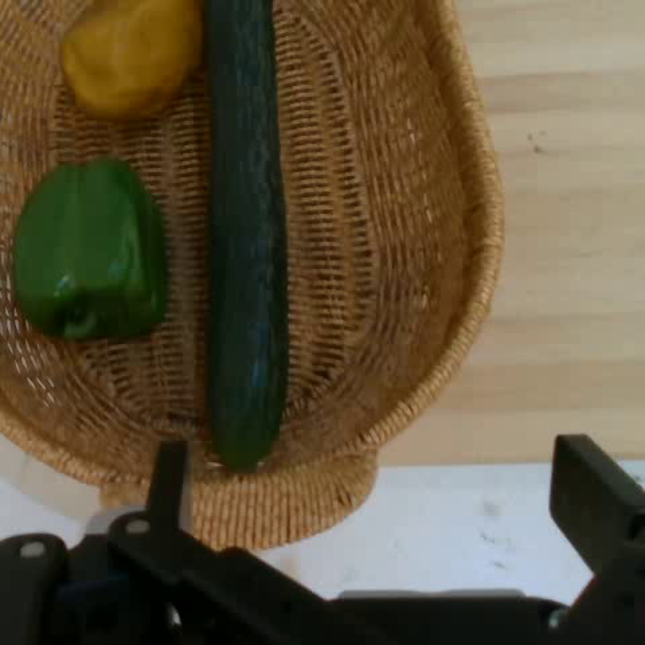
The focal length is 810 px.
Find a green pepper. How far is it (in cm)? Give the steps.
Position in the image: (90, 250)
Edges: (86, 161), (94, 338)
Span in pixels = √((94 − 86)² + (338 − 161)²) = 177 px
Actual span ≈ 8.7 cm
Depth = focal length × actual span / span in pixels = 810 × 8.7 / 177 = 39.8 cm
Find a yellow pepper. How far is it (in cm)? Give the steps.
Position in the image: (131, 55)
Edges: (61, 59), (200, 59)
Span in pixels = 200 − 61 = 139 px
Actual span ≈ 7.3 cm
Depth = focal length × actual span / span in pixels = 810 × 7.3 / 139 = 42.5 cm
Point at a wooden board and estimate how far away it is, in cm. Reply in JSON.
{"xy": [565, 202], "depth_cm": 43.2}
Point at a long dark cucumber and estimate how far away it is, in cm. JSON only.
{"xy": [245, 242], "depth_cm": 38.5}
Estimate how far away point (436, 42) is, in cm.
39.5
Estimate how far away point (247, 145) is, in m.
0.396
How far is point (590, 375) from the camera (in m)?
0.402
